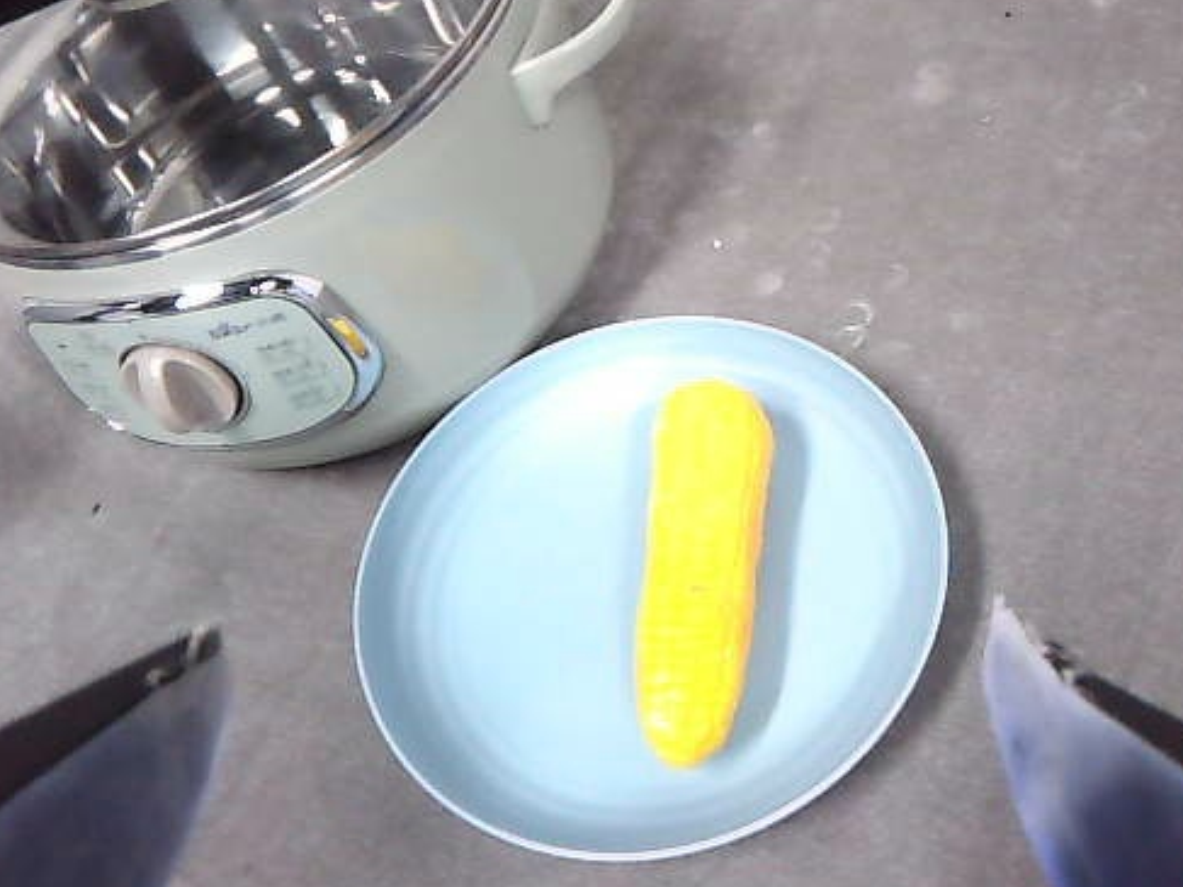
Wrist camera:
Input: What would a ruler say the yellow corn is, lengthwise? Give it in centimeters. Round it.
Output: It's about 13 cm long.
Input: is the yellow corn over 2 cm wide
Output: yep
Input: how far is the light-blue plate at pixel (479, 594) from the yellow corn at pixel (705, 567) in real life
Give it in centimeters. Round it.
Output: That's roughly 10 cm.
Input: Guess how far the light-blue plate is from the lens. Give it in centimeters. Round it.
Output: It's about 39 cm away.
